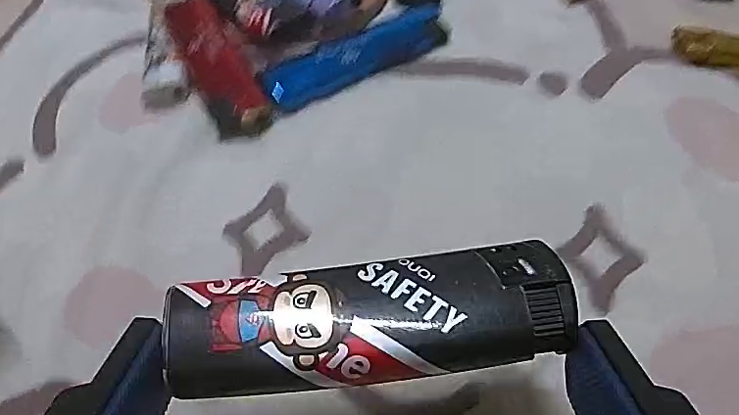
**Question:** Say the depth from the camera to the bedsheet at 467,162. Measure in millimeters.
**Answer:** approx. 196 millimeters

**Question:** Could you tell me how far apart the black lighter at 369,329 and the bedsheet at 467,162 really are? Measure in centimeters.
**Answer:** approx. 9.9 centimeters

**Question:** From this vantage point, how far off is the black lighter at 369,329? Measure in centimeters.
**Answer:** approx. 10.8 centimeters

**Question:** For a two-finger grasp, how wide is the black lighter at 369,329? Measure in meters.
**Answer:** approx. 0.024 meters

